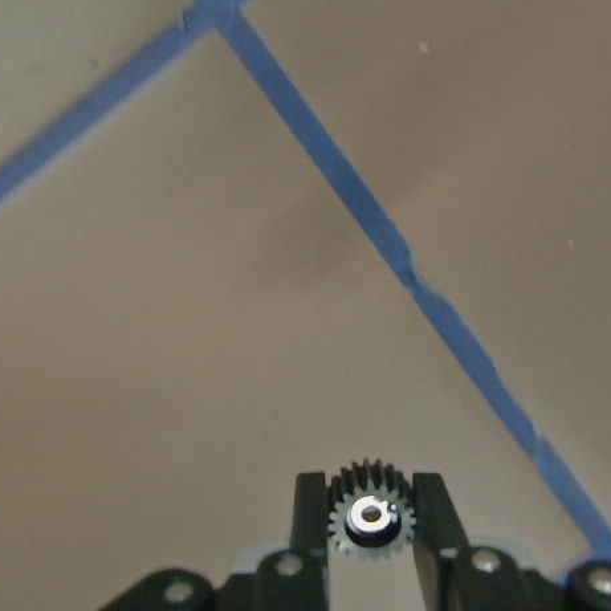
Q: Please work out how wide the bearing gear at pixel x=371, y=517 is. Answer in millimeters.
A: 19
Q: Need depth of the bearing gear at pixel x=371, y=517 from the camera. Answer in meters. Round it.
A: 0.14
